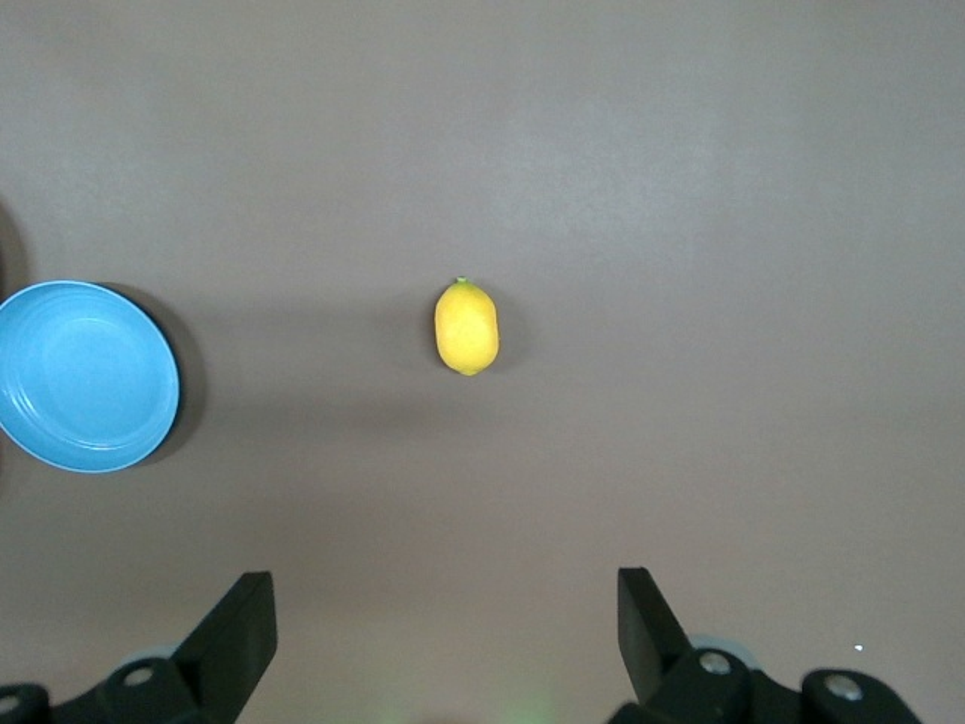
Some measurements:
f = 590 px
The yellow lemon width? Use a full sentence.
To fit around the yellow lemon, the fingers should spread 5.6cm.
how far away is the blue plate at (88, 370) from the yellow lemon at (468, 331)
Use a full sentence.
The actual distance between the yellow lemon at (468, 331) and the blue plate at (88, 370) is close to 39.9cm.
The yellow lemon: how long? Tell me briefly.
The maximum extent of the yellow lemon is roughly 9.2cm.
